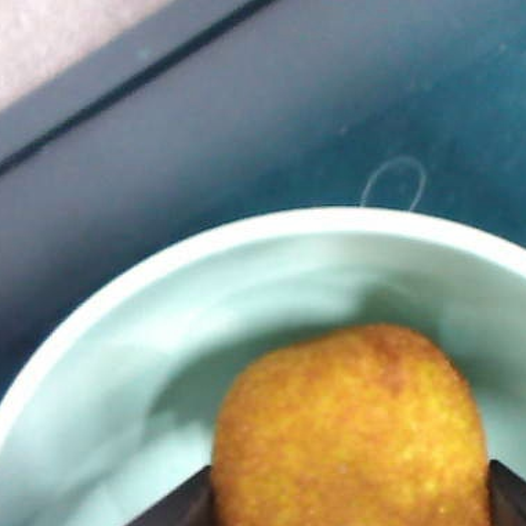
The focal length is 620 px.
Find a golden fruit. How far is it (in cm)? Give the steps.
Location: (351, 494)
Edges: (215, 500), (487, 489)
Size in the image = √((487 − 215)² + (500 − 489)²) = 272 px
Actual size ≈ 4.8 cm
Depth = focal length × actual size / size in the image = 620 × 4.8 / 272 = 10.9 cm
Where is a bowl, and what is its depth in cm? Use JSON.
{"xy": [83, 385], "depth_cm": 10.6}
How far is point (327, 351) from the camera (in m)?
0.12
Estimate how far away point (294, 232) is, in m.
0.10
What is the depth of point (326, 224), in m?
0.10
